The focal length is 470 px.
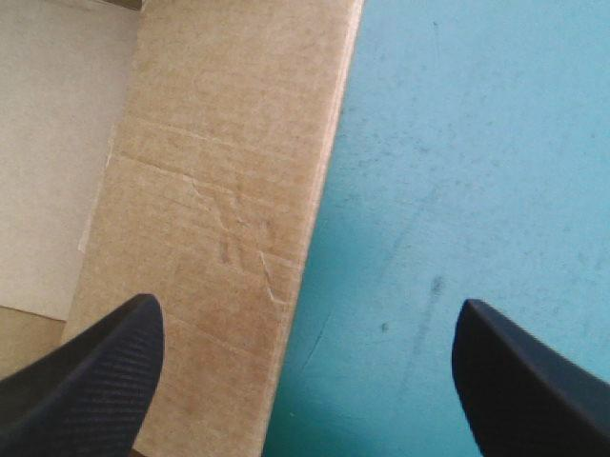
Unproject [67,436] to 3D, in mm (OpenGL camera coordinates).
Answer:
(-38, -37, -77)

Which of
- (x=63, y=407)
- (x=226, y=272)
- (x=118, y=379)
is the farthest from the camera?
(x=226, y=272)

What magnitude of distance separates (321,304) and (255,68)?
15.0 cm

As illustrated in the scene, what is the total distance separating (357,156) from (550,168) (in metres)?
0.107

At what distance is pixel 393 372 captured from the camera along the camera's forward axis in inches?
10.53

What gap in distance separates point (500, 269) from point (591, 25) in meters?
0.144

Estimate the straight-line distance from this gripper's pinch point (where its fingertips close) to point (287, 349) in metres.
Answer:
0.154

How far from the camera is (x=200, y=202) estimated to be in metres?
0.164

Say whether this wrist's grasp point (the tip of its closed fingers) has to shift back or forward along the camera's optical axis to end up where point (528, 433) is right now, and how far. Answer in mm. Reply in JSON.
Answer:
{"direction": "back", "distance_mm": 36}

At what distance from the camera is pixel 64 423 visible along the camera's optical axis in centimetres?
7.6

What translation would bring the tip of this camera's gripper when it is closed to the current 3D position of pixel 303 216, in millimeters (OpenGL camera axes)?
(-1, 29, -26)

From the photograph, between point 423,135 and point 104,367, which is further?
point 423,135

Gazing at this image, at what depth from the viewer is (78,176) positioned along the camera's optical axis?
0.862ft

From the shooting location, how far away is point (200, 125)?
0.547ft

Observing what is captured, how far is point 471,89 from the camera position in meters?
0.262

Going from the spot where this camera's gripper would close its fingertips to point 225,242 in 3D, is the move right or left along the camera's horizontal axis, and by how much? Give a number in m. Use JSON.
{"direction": "left", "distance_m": 0.028}

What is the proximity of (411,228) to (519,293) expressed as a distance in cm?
7.1

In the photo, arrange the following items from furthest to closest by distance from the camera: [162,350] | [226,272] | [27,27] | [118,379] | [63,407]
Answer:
[27,27], [226,272], [162,350], [118,379], [63,407]

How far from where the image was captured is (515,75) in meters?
0.262

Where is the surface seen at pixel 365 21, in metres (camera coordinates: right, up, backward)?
(0.034, 0.102, -0.260)

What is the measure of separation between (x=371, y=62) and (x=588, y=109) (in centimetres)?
12.3

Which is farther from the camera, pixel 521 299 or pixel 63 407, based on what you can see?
pixel 521 299

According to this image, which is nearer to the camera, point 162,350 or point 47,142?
point 162,350

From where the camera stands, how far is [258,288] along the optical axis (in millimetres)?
153

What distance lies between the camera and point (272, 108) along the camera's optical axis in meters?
0.156

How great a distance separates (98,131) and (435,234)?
0.195 meters

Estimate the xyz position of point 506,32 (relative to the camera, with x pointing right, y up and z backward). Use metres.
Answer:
(0.111, 0.096, -0.261)
